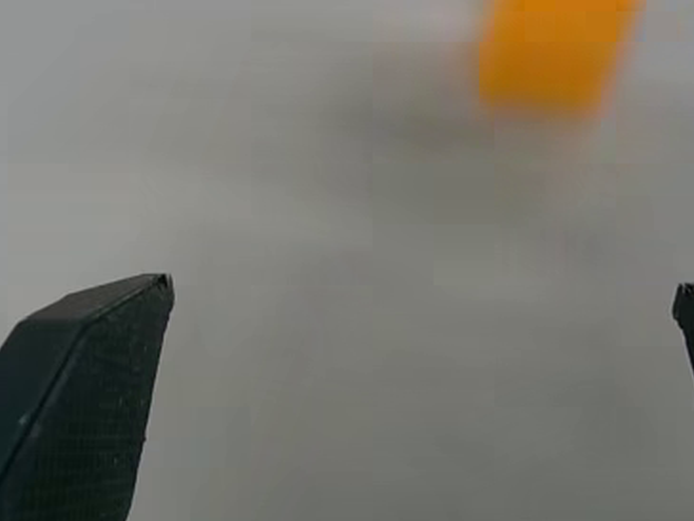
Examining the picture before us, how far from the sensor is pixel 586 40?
17.5 cm

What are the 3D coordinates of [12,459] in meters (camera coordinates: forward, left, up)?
(0.060, 0.027, -0.016)

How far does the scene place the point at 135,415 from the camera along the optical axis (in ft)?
0.285

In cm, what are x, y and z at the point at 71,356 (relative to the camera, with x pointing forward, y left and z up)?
(7.0, 2.5, -0.9)

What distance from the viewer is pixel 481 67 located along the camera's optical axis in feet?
0.620

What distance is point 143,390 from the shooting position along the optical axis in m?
0.090

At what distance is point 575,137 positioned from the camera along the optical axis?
174 millimetres

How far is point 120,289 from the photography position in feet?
0.300

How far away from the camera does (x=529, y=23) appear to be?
17.6cm

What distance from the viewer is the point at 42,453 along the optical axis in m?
0.064

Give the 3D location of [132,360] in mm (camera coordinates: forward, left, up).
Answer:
(86, 24, -11)

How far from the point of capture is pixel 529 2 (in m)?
0.173
